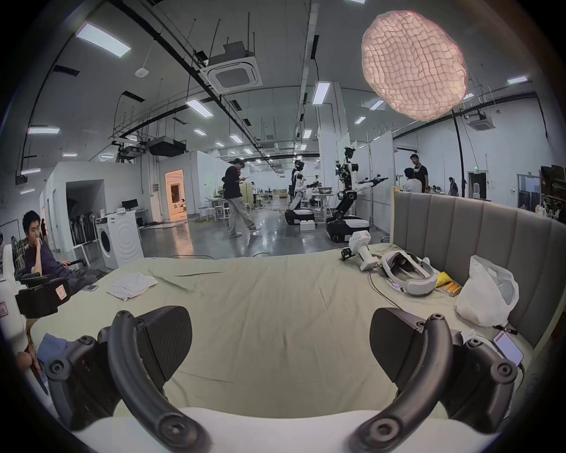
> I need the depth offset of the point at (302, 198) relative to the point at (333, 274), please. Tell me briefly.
That's about 333 cm.
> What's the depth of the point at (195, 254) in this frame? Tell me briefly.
Close to 247 cm.
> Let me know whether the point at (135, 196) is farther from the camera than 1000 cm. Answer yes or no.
no
